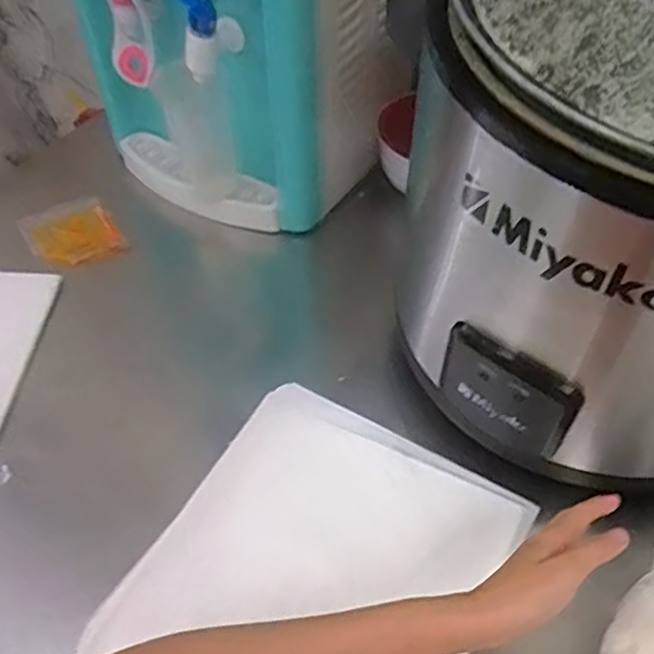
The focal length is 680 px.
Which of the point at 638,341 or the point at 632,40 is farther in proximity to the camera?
the point at 632,40

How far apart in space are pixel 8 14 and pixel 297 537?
1.094 metres

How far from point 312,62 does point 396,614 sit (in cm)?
51.4

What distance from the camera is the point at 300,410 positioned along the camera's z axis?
0.602 metres

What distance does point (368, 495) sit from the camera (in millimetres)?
557

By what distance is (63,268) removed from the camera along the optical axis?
741 millimetres

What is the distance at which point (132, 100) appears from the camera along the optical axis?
80.7 centimetres

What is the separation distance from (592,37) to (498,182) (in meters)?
0.217

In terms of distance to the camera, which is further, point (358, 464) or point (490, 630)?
point (358, 464)

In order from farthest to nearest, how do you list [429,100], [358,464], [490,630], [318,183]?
1. [318,183]
2. [358,464]
3. [429,100]
4. [490,630]

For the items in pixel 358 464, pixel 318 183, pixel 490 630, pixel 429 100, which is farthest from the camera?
pixel 318 183

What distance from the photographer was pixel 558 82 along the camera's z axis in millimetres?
651

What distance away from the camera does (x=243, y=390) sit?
0.830 meters

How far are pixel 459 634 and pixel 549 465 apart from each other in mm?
226

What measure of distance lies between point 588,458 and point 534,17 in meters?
0.367

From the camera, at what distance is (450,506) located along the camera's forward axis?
54.4 centimetres

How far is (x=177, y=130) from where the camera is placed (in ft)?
2.515

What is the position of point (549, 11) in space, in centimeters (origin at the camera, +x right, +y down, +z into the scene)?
(18.9, -25.3, 59.9)

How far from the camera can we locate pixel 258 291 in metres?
0.808

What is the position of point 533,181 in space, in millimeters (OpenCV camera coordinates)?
(150, -99, 497)

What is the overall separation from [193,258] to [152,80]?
7.01 inches

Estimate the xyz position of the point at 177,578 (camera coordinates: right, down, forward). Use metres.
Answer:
(-0.114, 0.198, 0.508)
